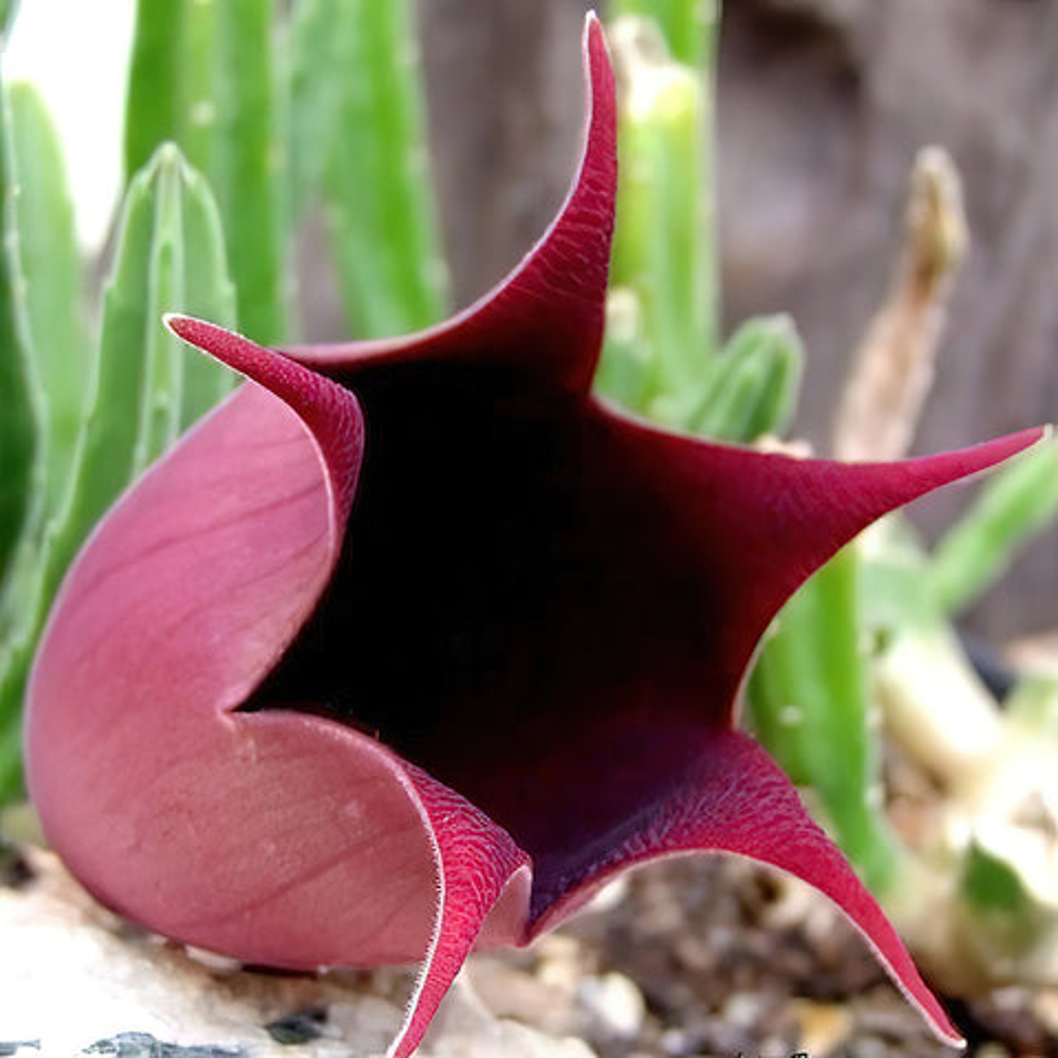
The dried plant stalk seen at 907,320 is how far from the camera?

~28.7 cm.

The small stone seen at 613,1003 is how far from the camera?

~24.4 cm.

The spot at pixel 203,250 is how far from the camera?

~21.2 cm.

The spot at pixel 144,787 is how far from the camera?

~18.5 cm.

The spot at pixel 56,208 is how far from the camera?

~24.9 cm.

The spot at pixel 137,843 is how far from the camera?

~18.7 cm.

